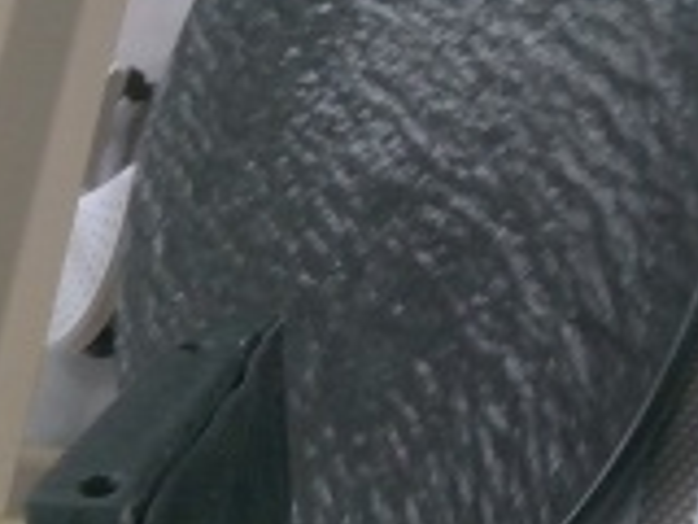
Input: From this vantage point, how far off is pixel column 111, row 469? [cm] Number only.
Output: 7.5
Input: What's the camera's distance to the black textured plate at column 447, row 163? [cm] Number only.
Output: 20.2
Input: What's the range from the camera to pixel column 224, row 54? [cm] Number only.
Output: 27.7
